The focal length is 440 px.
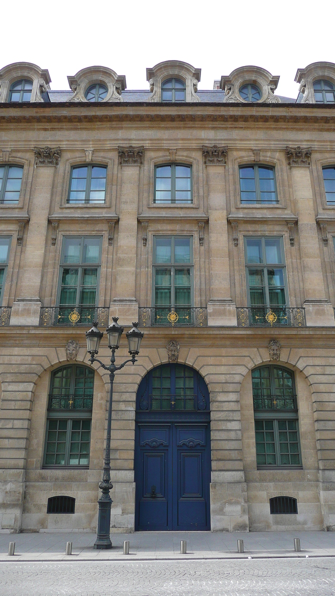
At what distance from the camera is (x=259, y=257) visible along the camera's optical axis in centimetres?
1833

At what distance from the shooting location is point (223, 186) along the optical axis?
62.3ft

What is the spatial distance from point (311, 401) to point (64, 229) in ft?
39.5

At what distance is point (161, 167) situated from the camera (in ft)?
65.2

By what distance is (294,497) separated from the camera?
15.3 meters

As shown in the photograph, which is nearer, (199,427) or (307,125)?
(199,427)

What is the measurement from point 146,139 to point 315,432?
14.0 meters

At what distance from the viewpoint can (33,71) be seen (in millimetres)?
21234

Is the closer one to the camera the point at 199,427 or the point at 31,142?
the point at 199,427

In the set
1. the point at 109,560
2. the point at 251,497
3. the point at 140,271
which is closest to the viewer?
the point at 109,560

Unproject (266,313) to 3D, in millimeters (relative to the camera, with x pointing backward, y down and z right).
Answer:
(-17422, 600, 3913)

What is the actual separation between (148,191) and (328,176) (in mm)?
8166

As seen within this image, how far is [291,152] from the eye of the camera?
19312mm

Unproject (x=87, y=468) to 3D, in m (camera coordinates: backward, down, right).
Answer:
(-15.72, 6.09, -2.87)

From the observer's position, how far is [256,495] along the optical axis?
50.0 ft

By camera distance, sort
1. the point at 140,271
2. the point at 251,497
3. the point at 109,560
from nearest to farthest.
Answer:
the point at 109,560 < the point at 251,497 < the point at 140,271

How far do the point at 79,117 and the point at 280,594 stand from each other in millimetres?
18792

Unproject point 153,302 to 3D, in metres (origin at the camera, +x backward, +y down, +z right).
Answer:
(-17.58, 0.19, -0.56)

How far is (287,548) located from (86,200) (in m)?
14.9

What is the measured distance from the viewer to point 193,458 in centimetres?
1590

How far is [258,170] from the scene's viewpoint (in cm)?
1978

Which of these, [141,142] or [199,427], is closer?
[199,427]

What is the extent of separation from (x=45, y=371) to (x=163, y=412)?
15.5ft
